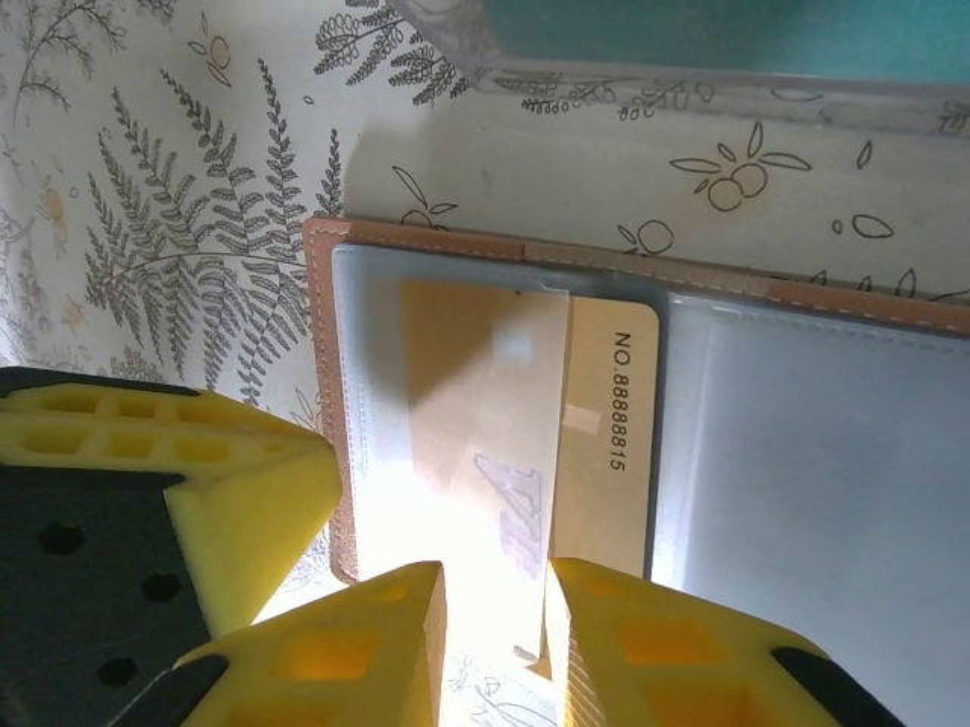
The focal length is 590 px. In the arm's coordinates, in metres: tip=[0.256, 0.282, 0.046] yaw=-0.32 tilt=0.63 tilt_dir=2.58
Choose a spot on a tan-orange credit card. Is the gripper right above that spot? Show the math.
Tan-orange credit card: at (614, 439)
Where the gripper would land: (578, 510)
Gap right in the picture ≈ 0.006 m
Gap up in the picture ≈ 0.017 m
Picture right, in the arm's axes = (cos(yaw), sin(yaw)) = (cos(-0.32), sin(-0.32)) = (0.949, -0.315)
Picture up, in the arm's axes = (-sin(yaw), cos(yaw)) = (0.315, 0.949)
Move = gap right × picture right + gap up × picture up = 0.006 × (0.949, -0.315) + 0.017 × (0.315, 0.949) = (0.011, 0.014) m
Goal = tip + move = (0.256, 0.282) + (0.011, 0.014) = (0.267, 0.296) m
Distance to move = √(0.011² + 0.014²) = 0.018 m
Lined up (within 0.02 m)? 0.018 < 0.02, so yes
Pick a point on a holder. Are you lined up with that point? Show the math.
Holder: at (681, 38)
Where the gripper would land: (578, 510)
Gap right in the picture ≈ 0.016 m
Gap up in the picture ≈ 0.079 m
Picture right, in the arm's axes = (cos(yaw), sin(yaw)) = (cos(-0.32), sin(-0.32)) = (0.949, -0.315)
Picture up, in the arm's axes = (-sin(yaw), cos(yaw)) = (0.315, 0.949)
Move = gap right × picture right + gap up × picture up = 0.016 × (0.949, -0.315) + 0.079 × (0.315, 0.949) = (0.040, 0.070) m
Goal = tip + move = (0.256, 0.282) + (0.040, 0.070) = (0.296, 0.352) m
Distance to move = √(0.040² + 0.070²) = 0.081 m
Lined up (within 0.02 m)? 0.081 ≥ 0.02, so no
